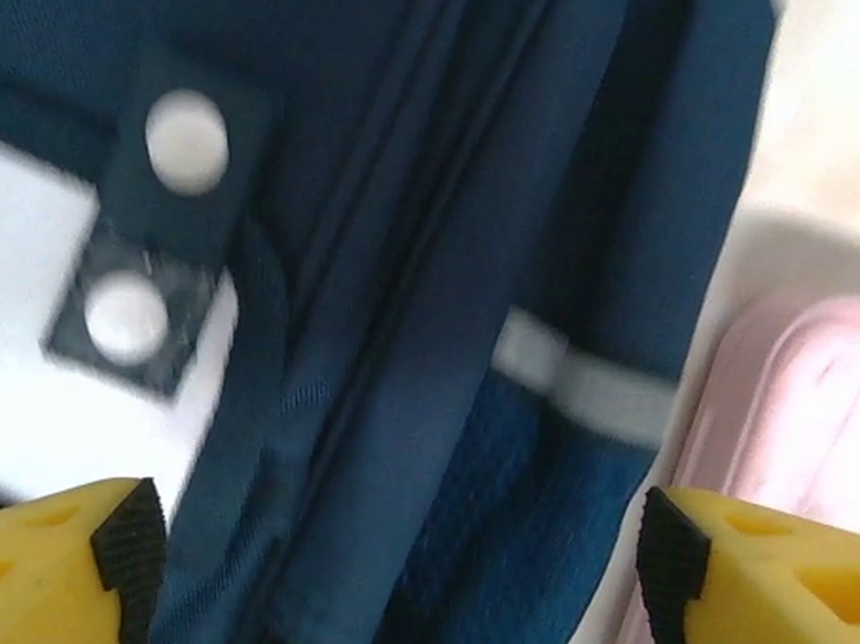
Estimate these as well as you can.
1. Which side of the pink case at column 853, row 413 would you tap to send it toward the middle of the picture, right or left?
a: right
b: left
a
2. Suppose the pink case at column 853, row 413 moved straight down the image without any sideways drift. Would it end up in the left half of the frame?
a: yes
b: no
b
